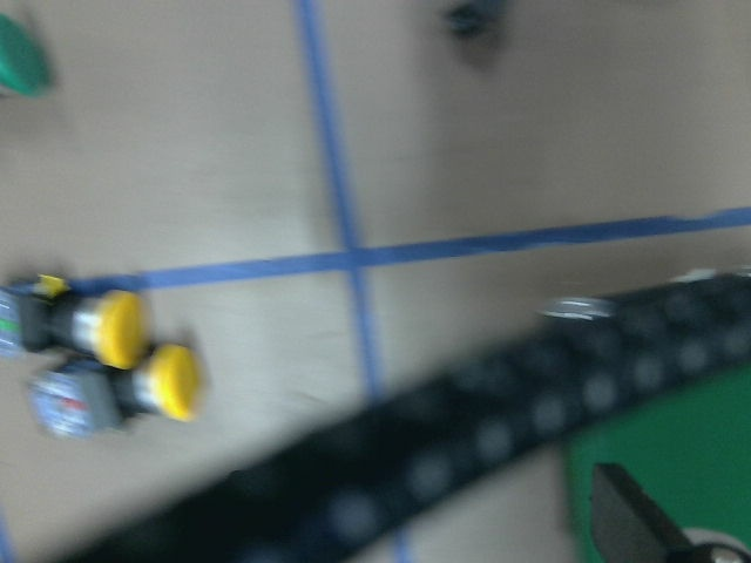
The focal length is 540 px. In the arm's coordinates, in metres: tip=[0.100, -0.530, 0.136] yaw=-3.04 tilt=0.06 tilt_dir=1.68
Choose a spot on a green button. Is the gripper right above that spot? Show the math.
Green button: at (25, 73)
Going straight down, the gripper lands at: (420, 474)
Offset right in the picture ~ -0.174 m
Offset up in the picture ~ 0.142 m
Picture right, in the arm's axes = (cos(yaw), sin(yaw)) = (cos(-3.04), sin(-3.04)) = (-0.995, -0.101)
Picture up, in the arm's axes = (-sin(yaw), cos(yaw)) = (0.101, -0.995)
Move = offset right * picture right + offset up * picture up = -0.174 * (-0.995, -0.101) + 0.142 * (0.101, -0.995) = (0.187, -0.124) m
Target = tip + move = (0.100, -0.530) + (0.187, -0.124) = (0.287, -0.654) m
Length of the move = sqrt(0.187**2 + (-0.124)**2) = 0.224 m
Lined up (within 0.02 m)? 0.224 >= 0.02, so no
